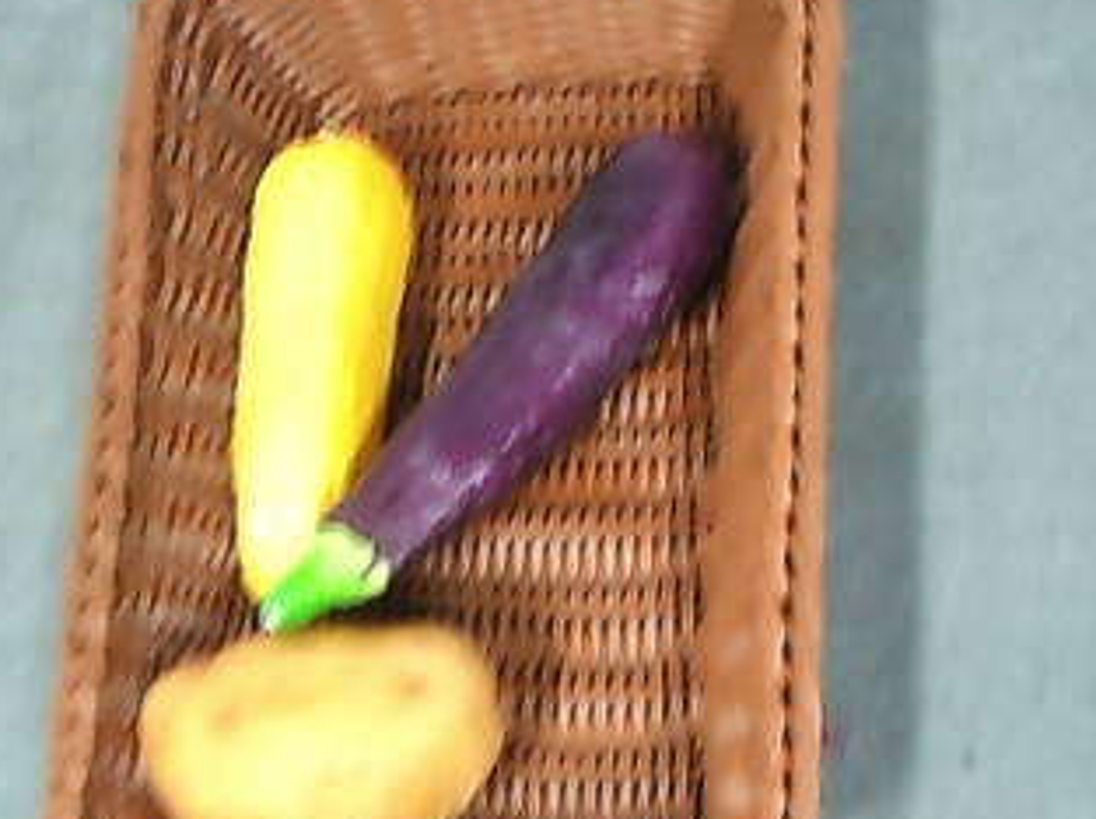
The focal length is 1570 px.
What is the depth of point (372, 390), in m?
0.43
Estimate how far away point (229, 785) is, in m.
0.39
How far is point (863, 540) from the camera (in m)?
0.44
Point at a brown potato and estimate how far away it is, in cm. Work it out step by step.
Location: (334, 740)
Edge pixels: (143, 764), (501, 716)
Span in pixels = √((501 − 143)² + (764 − 716)²) = 361 px
Actual span ≈ 9.1 cm
Distance = focal length × actual span ÷ span in pixels = 1570 × 9.1 ÷ 361 = 39.6 cm
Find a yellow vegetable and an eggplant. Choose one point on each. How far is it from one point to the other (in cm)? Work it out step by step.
Yellow vegetable: at (334, 208), depth ≈ 42.7 cm
Eggplant: at (635, 243), depth ≈ 41.3 cm
Difference in the image plane ≈ 8.2 cm
Depth difference = 42.7 − 41.3 = 1.4 cm
Total distance = √(difference in the image plane² + depth difference²) = √(8.2² + 1.4²) = 8.3 cm
